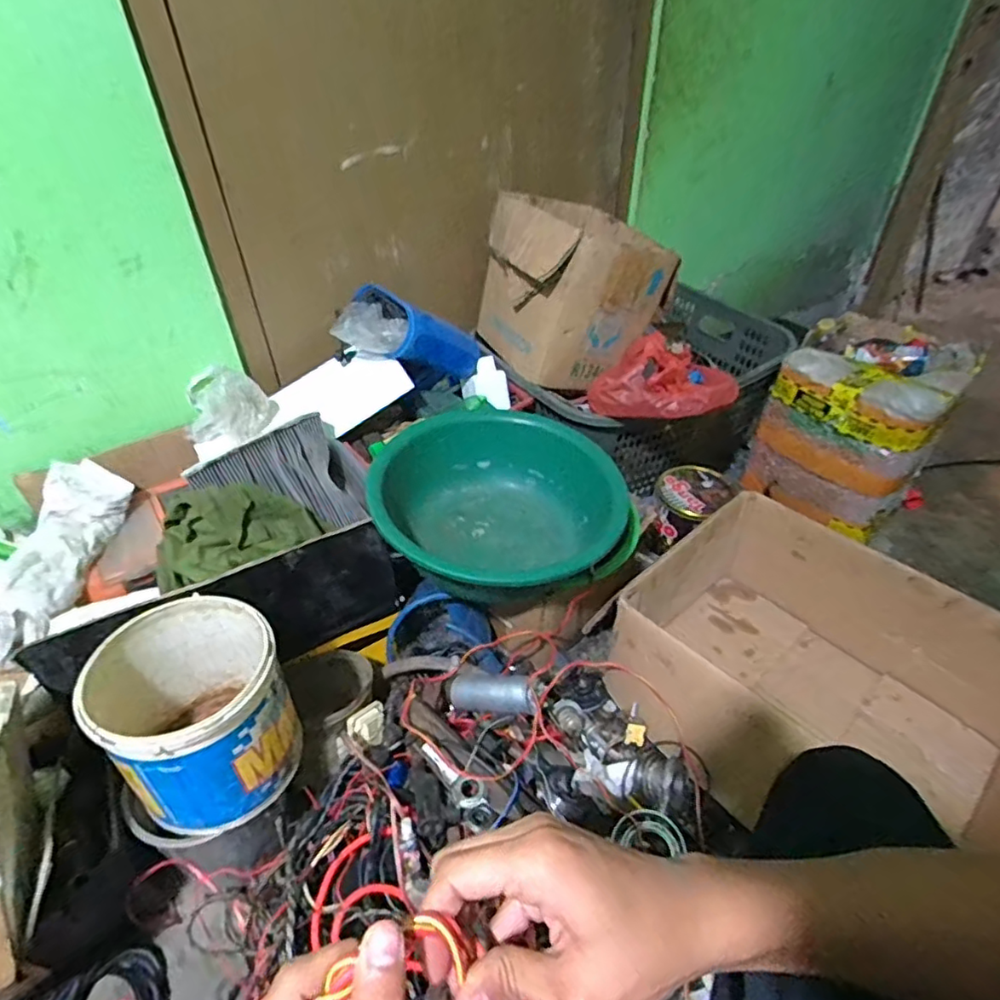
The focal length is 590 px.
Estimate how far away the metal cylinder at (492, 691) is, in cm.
82.9
